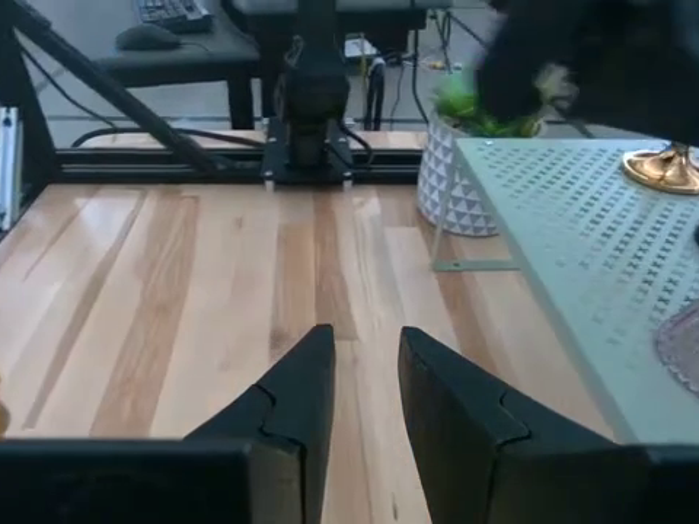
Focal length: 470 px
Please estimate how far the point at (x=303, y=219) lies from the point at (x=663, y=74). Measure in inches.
17.7 inches
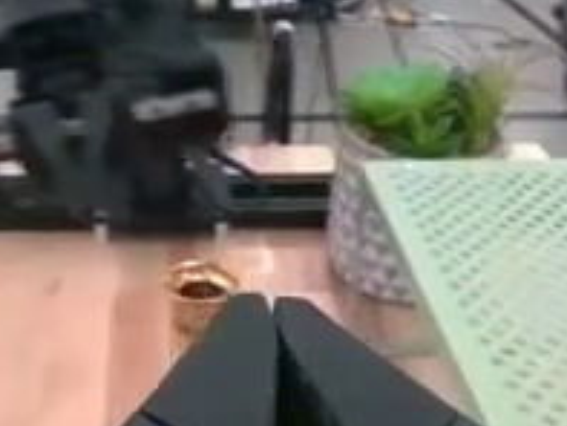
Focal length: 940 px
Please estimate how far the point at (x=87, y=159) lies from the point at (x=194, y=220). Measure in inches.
11.7 inches
